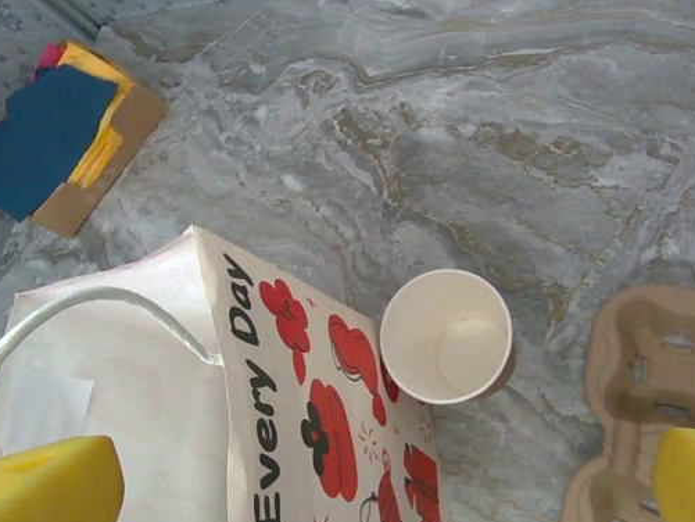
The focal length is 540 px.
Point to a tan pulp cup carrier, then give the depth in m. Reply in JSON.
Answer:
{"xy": [672, 379], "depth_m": 0.355}

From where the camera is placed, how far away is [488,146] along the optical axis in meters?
0.48

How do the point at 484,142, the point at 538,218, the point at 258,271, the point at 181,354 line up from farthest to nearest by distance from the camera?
the point at 484,142 > the point at 538,218 > the point at 181,354 > the point at 258,271

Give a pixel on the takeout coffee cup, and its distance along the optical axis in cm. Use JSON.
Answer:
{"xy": [447, 335], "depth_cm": 43.5}

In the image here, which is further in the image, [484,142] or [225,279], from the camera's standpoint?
[484,142]

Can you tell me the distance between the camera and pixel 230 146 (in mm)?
627

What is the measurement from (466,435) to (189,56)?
1.941ft

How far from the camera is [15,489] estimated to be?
0.243 ft

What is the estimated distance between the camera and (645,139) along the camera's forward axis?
0.42m

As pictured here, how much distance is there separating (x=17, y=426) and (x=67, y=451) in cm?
20.5

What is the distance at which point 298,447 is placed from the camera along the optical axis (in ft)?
0.73

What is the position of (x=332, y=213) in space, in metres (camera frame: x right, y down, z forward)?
(-0.014, -0.047, 0.531)

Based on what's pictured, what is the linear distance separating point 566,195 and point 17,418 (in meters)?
0.40

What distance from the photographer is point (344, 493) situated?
0.812ft

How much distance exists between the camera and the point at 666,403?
13.82 inches

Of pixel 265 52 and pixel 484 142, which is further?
pixel 265 52

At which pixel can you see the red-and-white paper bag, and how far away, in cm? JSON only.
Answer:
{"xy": [311, 449], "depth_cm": 23.2}

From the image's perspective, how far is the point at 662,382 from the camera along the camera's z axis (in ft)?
1.17

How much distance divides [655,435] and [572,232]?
0.17 meters

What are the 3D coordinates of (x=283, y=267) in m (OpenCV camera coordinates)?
(-0.062, 0.006, 0.536)
